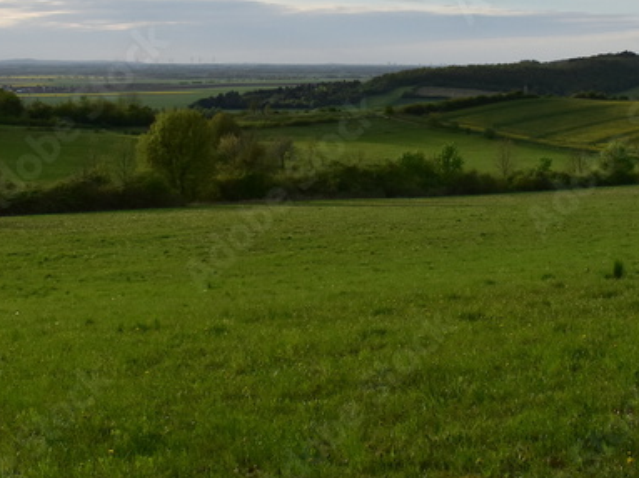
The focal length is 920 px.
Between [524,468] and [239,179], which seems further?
[239,179]

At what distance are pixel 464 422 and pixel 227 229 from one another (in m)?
36.4

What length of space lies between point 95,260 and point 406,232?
13216 millimetres

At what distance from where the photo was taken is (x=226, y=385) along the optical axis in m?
11.8

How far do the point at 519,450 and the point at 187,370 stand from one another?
5396 millimetres

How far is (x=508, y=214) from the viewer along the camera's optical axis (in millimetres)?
48738

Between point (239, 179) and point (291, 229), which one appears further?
point (239, 179)

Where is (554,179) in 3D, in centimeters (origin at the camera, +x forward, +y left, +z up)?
(7589, -2002, 506)

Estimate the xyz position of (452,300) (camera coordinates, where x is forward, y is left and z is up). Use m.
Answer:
(17.59, -2.60, -1.19)

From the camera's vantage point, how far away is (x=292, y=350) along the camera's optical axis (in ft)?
44.0

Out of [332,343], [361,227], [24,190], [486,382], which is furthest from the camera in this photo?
[24,190]

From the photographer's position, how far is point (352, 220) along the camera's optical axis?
48401mm

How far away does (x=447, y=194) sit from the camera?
73.8 meters

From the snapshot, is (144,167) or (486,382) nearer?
(486,382)

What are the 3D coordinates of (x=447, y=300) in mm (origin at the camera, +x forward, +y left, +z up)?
(17598, -2507, -1190)

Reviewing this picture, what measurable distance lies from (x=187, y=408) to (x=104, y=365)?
292cm

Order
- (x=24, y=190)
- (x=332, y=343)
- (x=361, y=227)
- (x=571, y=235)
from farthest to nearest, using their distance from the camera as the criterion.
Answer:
(x=24, y=190)
(x=361, y=227)
(x=571, y=235)
(x=332, y=343)

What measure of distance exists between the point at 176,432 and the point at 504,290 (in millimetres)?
10062

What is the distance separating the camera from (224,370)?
12.6 metres

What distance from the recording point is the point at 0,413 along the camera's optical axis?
1125 cm

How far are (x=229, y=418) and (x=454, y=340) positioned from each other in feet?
14.0

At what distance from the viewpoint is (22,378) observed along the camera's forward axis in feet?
42.6

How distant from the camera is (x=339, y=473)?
8.57 m
